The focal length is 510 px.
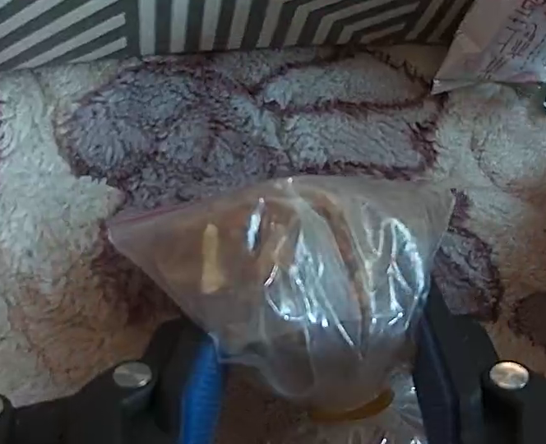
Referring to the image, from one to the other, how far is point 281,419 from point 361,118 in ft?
0.329

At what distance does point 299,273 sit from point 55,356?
0.248 ft

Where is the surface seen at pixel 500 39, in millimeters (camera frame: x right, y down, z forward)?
(77, -60, 151)

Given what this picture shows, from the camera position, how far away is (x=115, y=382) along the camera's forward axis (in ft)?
0.274

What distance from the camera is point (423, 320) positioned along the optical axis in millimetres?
100

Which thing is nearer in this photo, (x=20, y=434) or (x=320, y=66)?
(x=20, y=434)

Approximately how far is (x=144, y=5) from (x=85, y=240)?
0.070 meters

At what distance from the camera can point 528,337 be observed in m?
0.153

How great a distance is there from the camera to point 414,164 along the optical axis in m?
0.167

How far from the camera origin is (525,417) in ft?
0.225

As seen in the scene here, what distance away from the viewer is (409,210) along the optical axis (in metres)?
0.110

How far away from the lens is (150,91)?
6.23 inches

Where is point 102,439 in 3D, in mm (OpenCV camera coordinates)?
(-27, 34, 70)

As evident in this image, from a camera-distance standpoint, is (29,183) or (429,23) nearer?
(29,183)

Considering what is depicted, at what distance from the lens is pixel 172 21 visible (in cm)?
14.6

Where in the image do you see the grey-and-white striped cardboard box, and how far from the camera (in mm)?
(177, 11), 142 mm

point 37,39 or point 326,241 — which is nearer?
point 326,241
